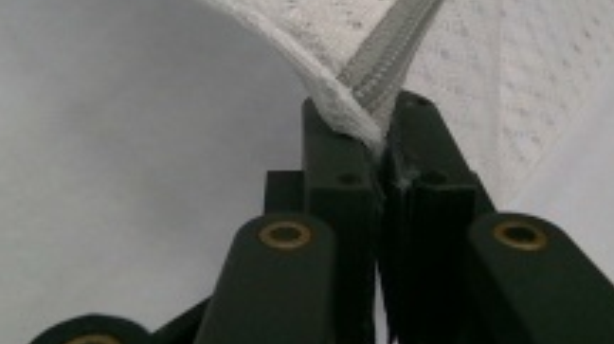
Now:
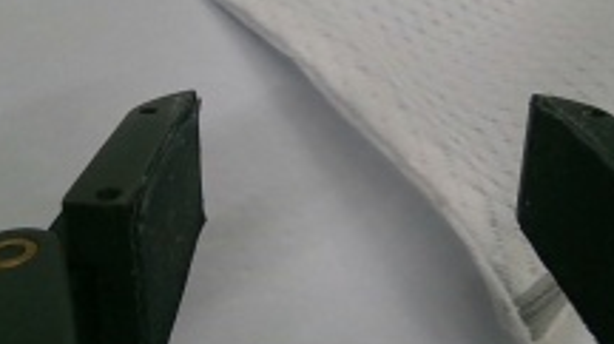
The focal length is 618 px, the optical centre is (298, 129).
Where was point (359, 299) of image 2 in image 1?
[106, 225]
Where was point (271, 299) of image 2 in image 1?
out of view
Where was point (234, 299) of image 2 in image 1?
out of view
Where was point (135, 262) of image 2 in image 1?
on the gripper
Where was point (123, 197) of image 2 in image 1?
on the gripper
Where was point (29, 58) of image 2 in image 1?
out of view
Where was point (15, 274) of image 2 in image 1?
on the gripper
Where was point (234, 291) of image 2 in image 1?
out of view
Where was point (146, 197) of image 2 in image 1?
on the gripper
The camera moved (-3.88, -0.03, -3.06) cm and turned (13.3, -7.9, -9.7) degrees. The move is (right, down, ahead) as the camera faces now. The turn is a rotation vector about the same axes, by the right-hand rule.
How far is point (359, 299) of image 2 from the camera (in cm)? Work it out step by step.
In image 1: (106, 225)
Lens distortion: small
Corrected for the turn = (106, 225) rotated by (-13.3, 7.9, 9.7) degrees = (162, 345)
Shift in x = 162 − 359 = -197 px
Pixels from centre = 162 − 298 = -136 px
Depth = (focal length × move right − pixels from centre × move ahead) / shift = (618 × (-3.88) − (-136) × (-3.06)) / (-197) = (-2397.84 − 416.16) / (-197) = -2814 / (-197) = 14.3 cm
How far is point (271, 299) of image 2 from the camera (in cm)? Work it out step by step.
In image 1: out of view, so can't triangulate
Estimated depth ≈ 13.5 cm
